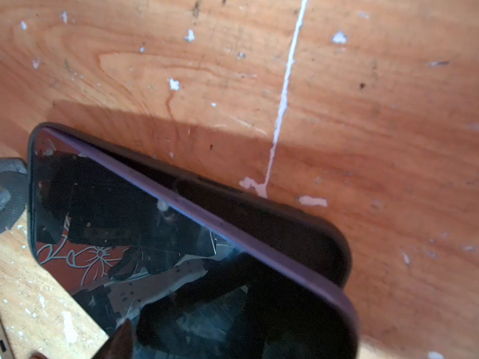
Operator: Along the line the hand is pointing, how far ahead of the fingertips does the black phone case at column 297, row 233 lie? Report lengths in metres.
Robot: Approximately 0.017 m.
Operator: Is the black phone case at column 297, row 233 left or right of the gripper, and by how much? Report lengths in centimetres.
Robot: For the black phone case at column 297, row 233: 3.3 cm right.
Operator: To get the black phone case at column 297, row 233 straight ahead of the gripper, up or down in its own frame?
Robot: For pointing at the black phone case at column 297, row 233, the required vertical shift in the gripper's frame is up.
